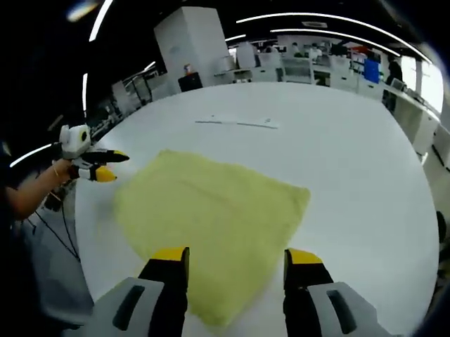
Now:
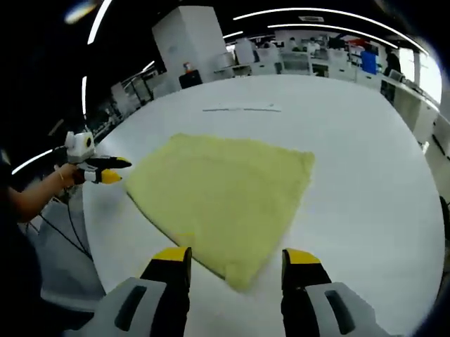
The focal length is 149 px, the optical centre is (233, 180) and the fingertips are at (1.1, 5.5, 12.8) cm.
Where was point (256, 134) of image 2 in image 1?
[247, 158]
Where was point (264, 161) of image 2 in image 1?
[253, 196]
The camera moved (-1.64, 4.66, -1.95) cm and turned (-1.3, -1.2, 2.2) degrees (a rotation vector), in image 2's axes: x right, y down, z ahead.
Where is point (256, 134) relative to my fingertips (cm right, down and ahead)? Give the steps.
Match in image 1: (247, 158)
Lens distortion: too large to triangulate
Depth ≈ 30.3 cm
Right of the camera ≈ 4.8 cm
Down from the camera ≈ -9.9 cm
Offset = (right, down, depth) - fingertips = (4.8, -9.9, 30.3) - (1.1, 5.5, 12.8) = (3.7, -15.4, 17.5) cm
Would closing now pinch that exact spot? no
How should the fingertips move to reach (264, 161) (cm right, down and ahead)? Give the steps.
Match in image 1: (253, 196)
Lens distortion: small
Corrected for the turn = (253, 196) rotated by (1.3, 1.2, -2.2) degrees = (257, 192)
Shift in y = 192 - 161 = 31 px
Pixels from centre = 192 - 180 = 12 px
Depth = (focal length · move down - pixels from centre · move ahead) / shift = (149 · 4.66 - 12 · (-1.95)) / 31 = (694.34 - (-23.4)) / 31 = 717.74 / 31 = 23.2 cm
Right of the camera ≈ 4.9 cm
Down from the camera ≈ -3.1 cm
Offset = (right, down, depth) - fingertips = (4.9, -3.1, 23.2) - (1.1, 5.5, 12.8) = (3.8, -8.6, 10.4) cm
Would closing now pinch that exact spot? no
